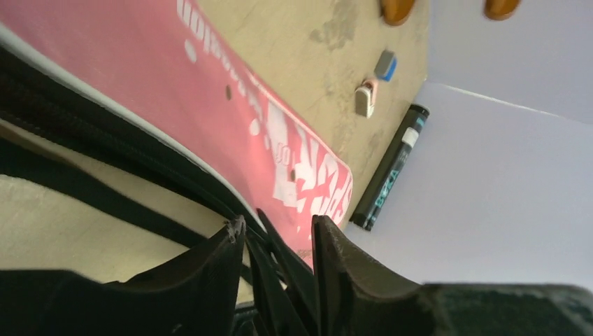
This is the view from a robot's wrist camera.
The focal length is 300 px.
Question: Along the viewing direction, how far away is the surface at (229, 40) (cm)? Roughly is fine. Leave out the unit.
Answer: 25

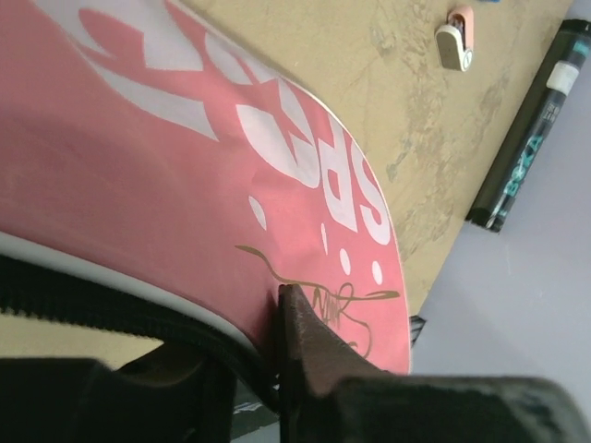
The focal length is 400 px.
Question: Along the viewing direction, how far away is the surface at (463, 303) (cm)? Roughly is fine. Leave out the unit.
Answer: 80

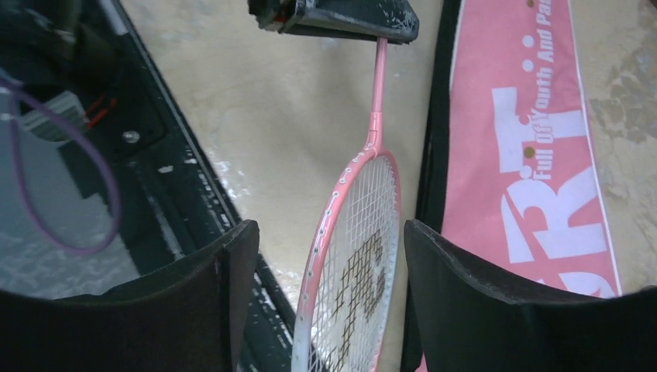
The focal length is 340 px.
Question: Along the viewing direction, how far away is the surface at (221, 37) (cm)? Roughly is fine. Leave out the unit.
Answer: 38

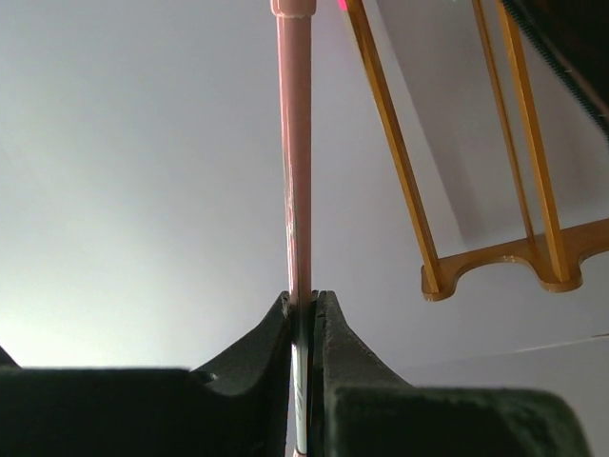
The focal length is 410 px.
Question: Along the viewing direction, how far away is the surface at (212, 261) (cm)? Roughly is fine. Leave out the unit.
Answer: 70

